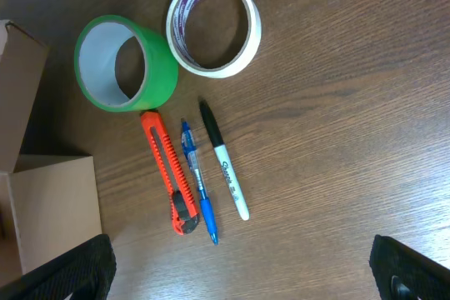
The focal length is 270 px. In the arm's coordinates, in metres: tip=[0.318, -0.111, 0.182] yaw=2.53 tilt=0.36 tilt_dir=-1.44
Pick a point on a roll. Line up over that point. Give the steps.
Roll: at (111, 29)
Spot straight below the gripper: (292, 153)
Gap right in the image ≈ -0.181 m
Gap up in the image ≈ 0.124 m
Image right, in the arm's axes = (cos(yaw), sin(yaw)) = (cos(2.53), sin(2.53)) = (-0.819, 0.574)
Image up, in the arm's axes = (-sin(yaw), cos(yaw)) = (-0.574, -0.819)
Move = gap right · image right + gap up · image up = -0.181 · (-0.819, 0.574) + 0.124 · (-0.574, -0.819) = (0.077, -0.205) m
Target = tip + move = (0.318, -0.111) + (0.077, -0.205) = (0.395, -0.316) m
Length of the move = √(0.077² + (-0.205)²) = 0.219 m
Already lined up (within 0.02 m)? 0.219 ≥ 0.02, so no
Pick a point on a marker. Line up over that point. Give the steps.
Marker: at (212, 130)
Spot straight below the gripper: (292, 153)
Gap right in the image ≈ -0.084 m
Gap up in the image ≈ 0.022 m
Image right, in the arm's axes = (cos(yaw), sin(yaw)) = (cos(2.53), sin(2.53)) = (-0.819, 0.574)
Image up, in the arm's axes = (-sin(yaw), cos(yaw)) = (-0.574, -0.819)
Move = gap right · image right + gap up · image up = -0.084 · (-0.819, 0.574) + 0.022 · (-0.574, -0.819) = (0.056, -0.066) m
Target = tip + move = (0.318, -0.111) + (0.056, -0.066) = (0.374, -0.177) m
Length of the move = √(0.056² + (-0.066)²) = 0.087 m
Already lined up (within 0.02 m)? 0.087 ≥ 0.02, so no
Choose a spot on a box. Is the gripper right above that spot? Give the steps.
Box: at (12, 52)
Spot straight below the gripper: (292, 153)
Gap right in the image ≈ -0.254 m
Gap up in the image ≈ 0.097 m
Image right, in the arm's axes = (cos(yaw), sin(yaw)) = (cos(2.53), sin(2.53)) = (-0.819, 0.574)
Image up, in the arm's axes = (-sin(yaw), cos(yaw)) = (-0.574, -0.819)
Move = gap right · image right + gap up · image up = -0.254 · (-0.819, 0.574) + 0.097 · (-0.574, -0.819) = (0.152, -0.225) m
Target = tip + move = (0.318, -0.111) + (0.152, -0.225) = (0.470, -0.336) m
Length of the move = √(0.152² + (-0.225)²) = 0.272 m
Lined up (within 0.02 m)? 0.272 ≥ 0.02, so no
